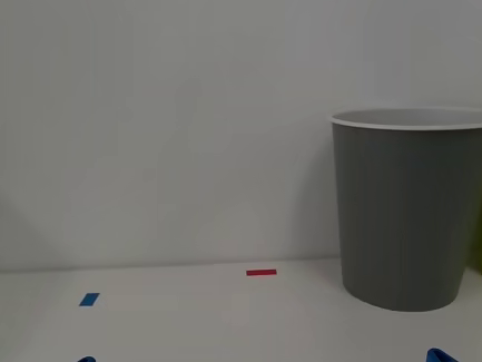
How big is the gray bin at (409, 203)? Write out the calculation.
True size ≈ 28.0 cm
Edges: (419, 108), (419, 310)
Size in pixels = 310 - 108 = 202 px
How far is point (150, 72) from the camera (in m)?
0.587
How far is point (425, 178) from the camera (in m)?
0.465
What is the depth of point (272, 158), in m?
0.641
